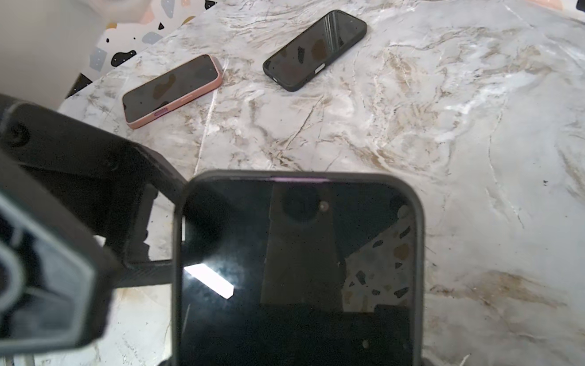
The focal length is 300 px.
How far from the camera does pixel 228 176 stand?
0.284 ft

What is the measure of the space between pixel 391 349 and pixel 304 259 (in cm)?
3.3

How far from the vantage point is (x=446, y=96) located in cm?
35.8

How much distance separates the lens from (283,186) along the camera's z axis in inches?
3.37

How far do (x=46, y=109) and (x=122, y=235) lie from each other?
0.06 meters

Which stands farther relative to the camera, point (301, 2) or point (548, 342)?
point (301, 2)

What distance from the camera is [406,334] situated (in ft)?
0.26

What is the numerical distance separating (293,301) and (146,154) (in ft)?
0.35

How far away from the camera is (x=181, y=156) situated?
1.279 feet

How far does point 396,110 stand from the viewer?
361mm

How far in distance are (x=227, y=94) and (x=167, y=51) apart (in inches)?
6.83

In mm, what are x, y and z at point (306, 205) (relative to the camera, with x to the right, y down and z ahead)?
(4, 6, 85)

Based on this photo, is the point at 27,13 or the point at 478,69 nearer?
the point at 27,13

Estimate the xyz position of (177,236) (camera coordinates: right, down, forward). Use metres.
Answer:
(-0.033, 0.015, 0.085)

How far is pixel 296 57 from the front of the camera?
0.43 metres

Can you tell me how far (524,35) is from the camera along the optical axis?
1.261ft

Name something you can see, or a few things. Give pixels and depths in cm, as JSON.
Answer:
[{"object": "phone", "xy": [295, 309], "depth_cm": 8.1}, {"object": "marble desk", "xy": [521, 172], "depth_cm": 29.1}]

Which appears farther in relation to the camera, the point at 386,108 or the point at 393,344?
the point at 386,108
